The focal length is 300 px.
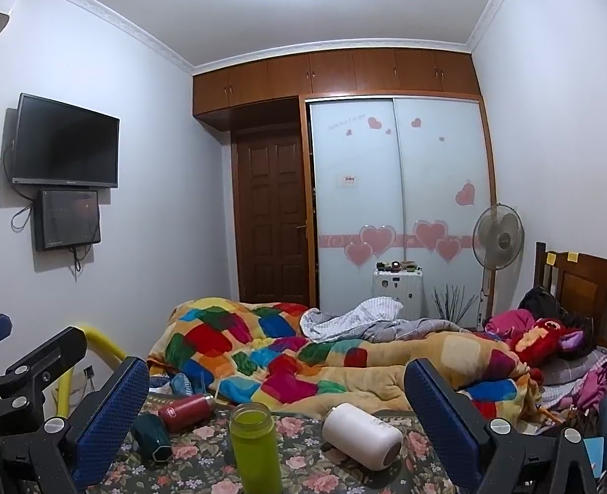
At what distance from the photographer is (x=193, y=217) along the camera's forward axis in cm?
253.5

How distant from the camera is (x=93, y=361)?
1.302 metres

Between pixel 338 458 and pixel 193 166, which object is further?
pixel 193 166

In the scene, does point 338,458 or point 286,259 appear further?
point 286,259

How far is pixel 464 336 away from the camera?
821mm

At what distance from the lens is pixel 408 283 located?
6.494ft

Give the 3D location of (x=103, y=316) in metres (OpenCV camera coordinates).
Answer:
(-1.138, 0.376, 1.430)

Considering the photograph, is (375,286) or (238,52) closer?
(375,286)

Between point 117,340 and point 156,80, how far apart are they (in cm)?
193.3

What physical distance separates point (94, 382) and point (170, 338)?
0.792 m

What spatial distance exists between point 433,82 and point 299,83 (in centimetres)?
113.4

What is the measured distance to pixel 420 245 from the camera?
2.272 meters

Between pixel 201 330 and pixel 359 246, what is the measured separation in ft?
5.232

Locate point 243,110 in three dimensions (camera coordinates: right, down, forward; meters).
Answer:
(-0.518, -1.263, 2.558)

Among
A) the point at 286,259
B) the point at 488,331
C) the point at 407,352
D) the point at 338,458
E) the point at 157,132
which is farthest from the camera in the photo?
the point at 286,259

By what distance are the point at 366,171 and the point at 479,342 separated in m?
1.767

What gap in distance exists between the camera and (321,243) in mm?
2442

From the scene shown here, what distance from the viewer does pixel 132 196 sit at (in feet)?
5.742

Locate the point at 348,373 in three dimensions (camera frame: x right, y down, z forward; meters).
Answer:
(0.147, 0.393, 0.892)

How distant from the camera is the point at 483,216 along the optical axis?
1.684 m

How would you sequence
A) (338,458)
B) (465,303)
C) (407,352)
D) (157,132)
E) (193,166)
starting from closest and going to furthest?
(338,458) → (407,352) → (157,132) → (465,303) → (193,166)

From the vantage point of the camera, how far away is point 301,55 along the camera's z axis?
229.7 cm

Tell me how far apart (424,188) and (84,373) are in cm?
261.4
